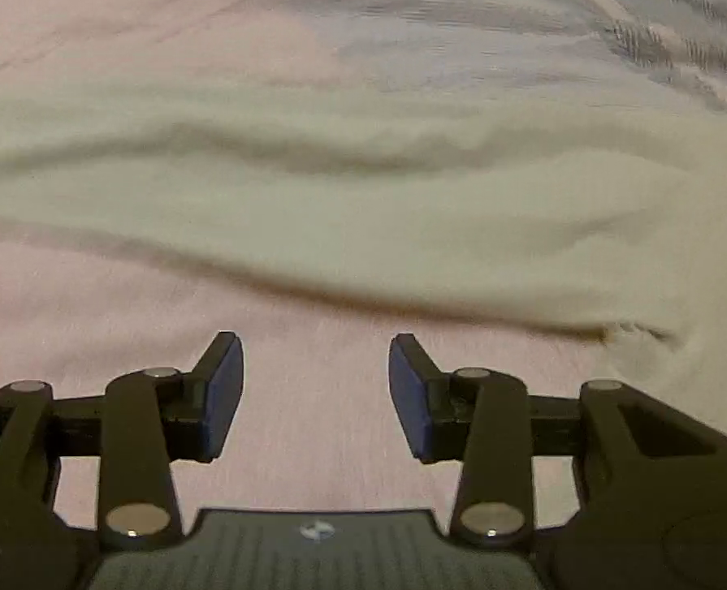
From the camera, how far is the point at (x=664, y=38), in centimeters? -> 49.1
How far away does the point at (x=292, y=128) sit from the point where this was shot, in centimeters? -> 40.9
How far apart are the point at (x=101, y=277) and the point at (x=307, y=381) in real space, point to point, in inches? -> 5.6
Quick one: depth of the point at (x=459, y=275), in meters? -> 0.363
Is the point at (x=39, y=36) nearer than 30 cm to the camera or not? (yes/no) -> no
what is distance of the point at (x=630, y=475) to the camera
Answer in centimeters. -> 7.1
